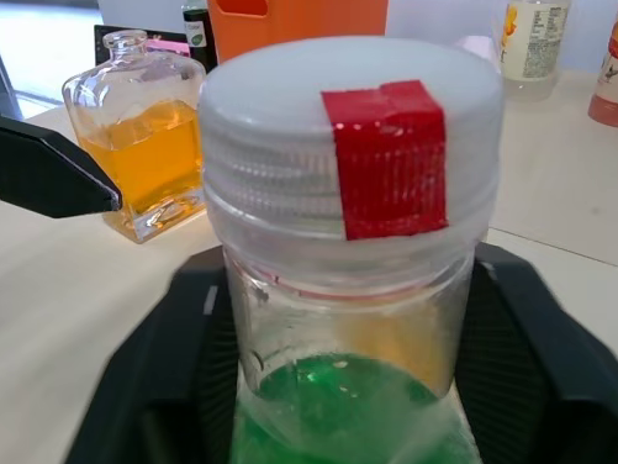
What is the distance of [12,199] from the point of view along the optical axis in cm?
15.7

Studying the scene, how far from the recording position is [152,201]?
356 millimetres

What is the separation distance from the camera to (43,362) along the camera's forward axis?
0.879 feet

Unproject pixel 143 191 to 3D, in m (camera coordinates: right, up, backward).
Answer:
(-0.120, 0.029, -0.347)

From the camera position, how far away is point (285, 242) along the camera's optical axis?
6.0 cm

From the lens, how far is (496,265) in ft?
0.244

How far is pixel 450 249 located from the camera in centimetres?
6.3

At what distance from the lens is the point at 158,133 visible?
1.114 feet

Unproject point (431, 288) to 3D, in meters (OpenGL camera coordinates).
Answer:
(0.017, -0.008, -0.068)

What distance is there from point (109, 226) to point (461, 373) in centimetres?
35.1

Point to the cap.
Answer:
[350,127]

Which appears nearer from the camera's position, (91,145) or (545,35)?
(91,145)

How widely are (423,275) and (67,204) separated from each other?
12.2cm

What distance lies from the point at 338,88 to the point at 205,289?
34mm

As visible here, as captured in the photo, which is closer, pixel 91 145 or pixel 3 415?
pixel 3 415

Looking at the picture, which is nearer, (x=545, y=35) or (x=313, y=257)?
(x=313, y=257)

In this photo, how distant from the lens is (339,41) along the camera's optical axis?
0.077 meters

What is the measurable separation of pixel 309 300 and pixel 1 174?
137 millimetres
